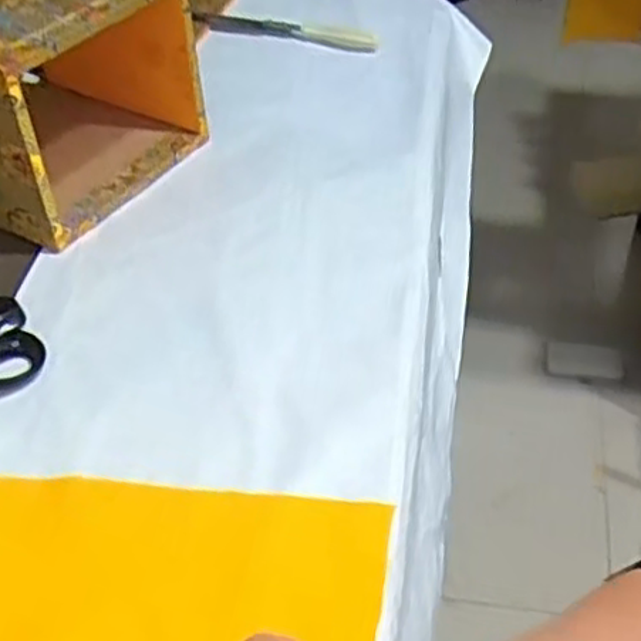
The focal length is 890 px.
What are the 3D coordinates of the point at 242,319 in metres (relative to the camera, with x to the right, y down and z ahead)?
(-0.050, -0.001, 0.582)

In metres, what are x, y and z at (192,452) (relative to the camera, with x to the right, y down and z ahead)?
(-0.072, 0.075, 0.520)

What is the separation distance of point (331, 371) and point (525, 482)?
0.92 metres

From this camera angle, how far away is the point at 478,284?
1.69m

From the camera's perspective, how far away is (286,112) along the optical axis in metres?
0.77

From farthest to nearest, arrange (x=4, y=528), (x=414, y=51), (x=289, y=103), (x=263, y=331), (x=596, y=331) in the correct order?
(x=596, y=331) > (x=414, y=51) > (x=289, y=103) > (x=263, y=331) > (x=4, y=528)

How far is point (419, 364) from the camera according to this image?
595mm

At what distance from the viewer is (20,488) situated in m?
0.50

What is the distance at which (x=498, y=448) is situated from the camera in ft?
4.72

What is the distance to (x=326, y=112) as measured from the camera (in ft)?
2.55

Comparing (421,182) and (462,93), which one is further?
(462,93)

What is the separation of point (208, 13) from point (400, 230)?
373 mm

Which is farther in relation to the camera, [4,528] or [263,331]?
[263,331]

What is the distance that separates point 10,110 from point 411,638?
401 millimetres

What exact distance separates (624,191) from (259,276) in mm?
1154

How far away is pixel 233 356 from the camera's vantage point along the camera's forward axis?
0.56 m

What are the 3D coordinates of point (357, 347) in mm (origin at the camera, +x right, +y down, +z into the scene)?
(25, 18, 586)

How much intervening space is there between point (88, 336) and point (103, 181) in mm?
178

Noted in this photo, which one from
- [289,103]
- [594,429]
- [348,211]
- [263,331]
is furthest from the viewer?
[594,429]

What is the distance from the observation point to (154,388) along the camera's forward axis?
544 mm

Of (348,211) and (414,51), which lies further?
(414,51)

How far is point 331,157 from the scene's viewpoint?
2.416 feet

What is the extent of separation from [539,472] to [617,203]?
527 mm
